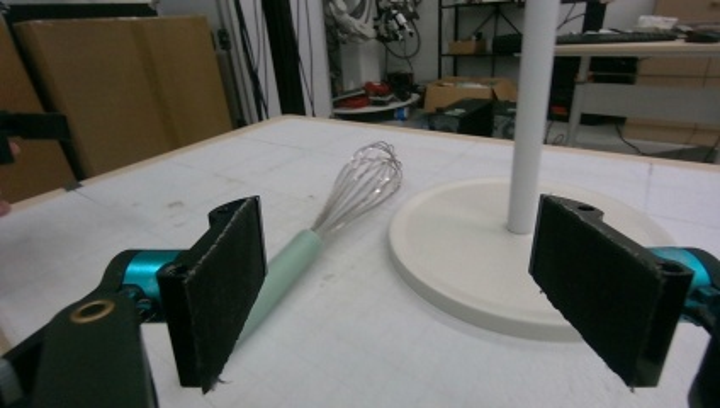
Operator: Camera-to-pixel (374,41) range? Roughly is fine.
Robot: Roughly 3.1 meters
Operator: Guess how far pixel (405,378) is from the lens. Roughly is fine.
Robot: Roughly 0.2 meters
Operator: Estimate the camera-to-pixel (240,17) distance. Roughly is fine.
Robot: Roughly 1.3 meters
